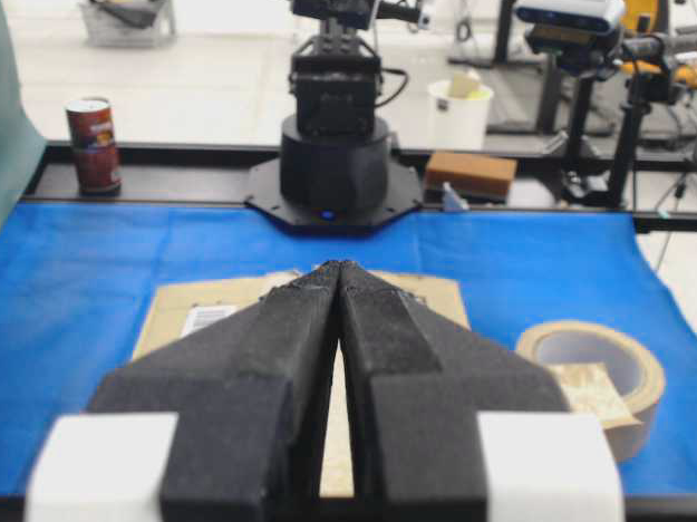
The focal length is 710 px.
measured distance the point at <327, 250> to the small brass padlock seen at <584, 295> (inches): No small brass padlock visible.
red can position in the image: <93, 143>
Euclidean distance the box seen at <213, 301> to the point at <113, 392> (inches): 15.4
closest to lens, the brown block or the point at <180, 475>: point at <180, 475>
